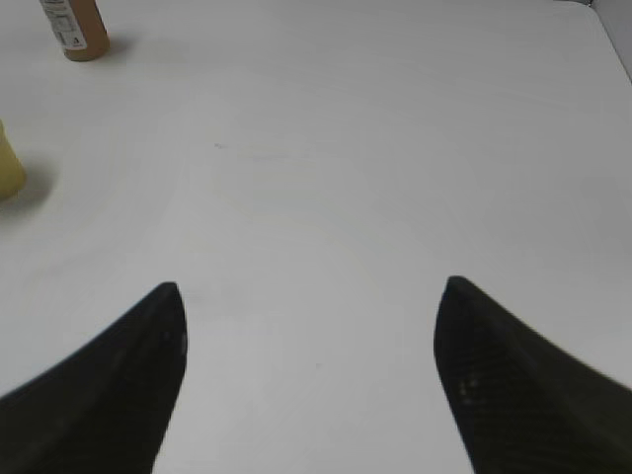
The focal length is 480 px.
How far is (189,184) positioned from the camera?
42.3 centimetres

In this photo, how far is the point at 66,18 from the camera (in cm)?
49.2

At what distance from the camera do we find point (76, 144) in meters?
0.456

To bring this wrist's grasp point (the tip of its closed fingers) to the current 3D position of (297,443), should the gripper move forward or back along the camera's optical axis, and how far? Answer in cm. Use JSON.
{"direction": "forward", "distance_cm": 17.4}

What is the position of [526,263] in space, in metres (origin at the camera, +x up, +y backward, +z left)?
(-0.033, -0.370, -0.158)

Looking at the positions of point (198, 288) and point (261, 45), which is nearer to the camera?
point (198, 288)

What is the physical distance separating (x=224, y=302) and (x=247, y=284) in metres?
0.021

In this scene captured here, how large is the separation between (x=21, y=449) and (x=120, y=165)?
414mm

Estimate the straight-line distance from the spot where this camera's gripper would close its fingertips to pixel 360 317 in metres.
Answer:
0.230

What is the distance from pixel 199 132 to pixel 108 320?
0.197 meters

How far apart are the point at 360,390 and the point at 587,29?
0.496 metres

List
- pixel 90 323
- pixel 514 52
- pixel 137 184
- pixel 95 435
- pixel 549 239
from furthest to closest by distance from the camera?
pixel 514 52
pixel 137 184
pixel 549 239
pixel 90 323
pixel 95 435

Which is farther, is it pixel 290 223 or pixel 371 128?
pixel 371 128

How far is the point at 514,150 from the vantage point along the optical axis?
1.450 feet

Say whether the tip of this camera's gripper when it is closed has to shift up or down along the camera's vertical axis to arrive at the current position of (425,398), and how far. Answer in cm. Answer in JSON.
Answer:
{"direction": "down", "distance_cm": 8.9}

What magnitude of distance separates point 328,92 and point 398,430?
0.329 meters

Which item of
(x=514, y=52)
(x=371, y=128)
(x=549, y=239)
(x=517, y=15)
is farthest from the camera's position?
(x=517, y=15)

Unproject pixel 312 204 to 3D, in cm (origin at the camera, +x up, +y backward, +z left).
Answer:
(1.2, -40.7, 0.5)

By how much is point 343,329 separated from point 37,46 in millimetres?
482

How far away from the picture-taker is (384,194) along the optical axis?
41.4 centimetres

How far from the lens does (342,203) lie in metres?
0.407

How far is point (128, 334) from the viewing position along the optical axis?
90 millimetres

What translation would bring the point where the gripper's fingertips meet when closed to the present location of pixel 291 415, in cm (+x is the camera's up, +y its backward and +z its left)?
(-9.7, -18.4, 1.5)

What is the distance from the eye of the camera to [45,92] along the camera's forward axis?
50.3 centimetres

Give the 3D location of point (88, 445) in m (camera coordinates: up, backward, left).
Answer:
(-0.031, -0.066, 0.031)

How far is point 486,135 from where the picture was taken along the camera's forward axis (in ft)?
1.490
